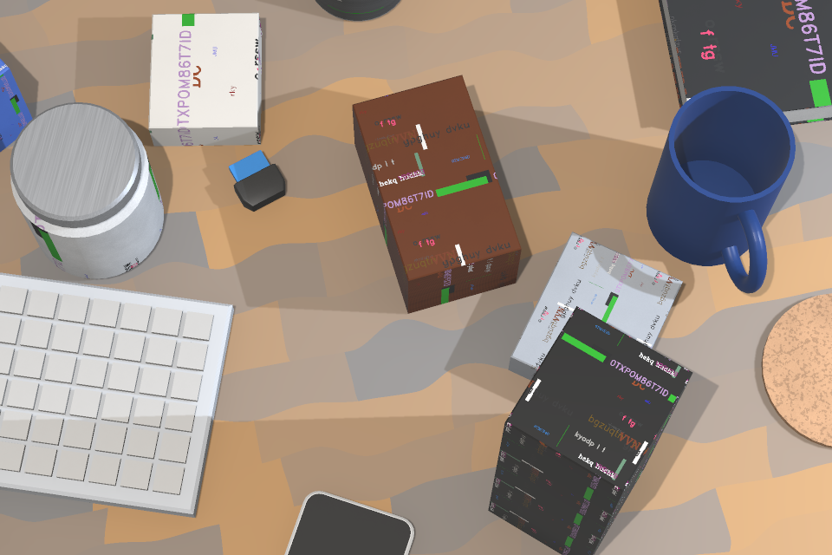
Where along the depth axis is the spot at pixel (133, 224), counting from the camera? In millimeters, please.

Around 1088 millimetres.

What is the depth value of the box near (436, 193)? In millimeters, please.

Around 1095 millimetres.

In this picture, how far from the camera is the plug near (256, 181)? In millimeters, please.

Around 1151 millimetres.

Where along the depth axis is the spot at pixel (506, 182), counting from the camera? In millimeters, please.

Around 1165 millimetres.

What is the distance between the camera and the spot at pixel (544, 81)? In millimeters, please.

Around 1188 millimetres.

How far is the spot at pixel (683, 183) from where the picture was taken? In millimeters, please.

Around 1056 millimetres.

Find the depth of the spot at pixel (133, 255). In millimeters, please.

Around 1123 millimetres.

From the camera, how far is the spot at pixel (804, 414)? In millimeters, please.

Around 1111 millimetres.

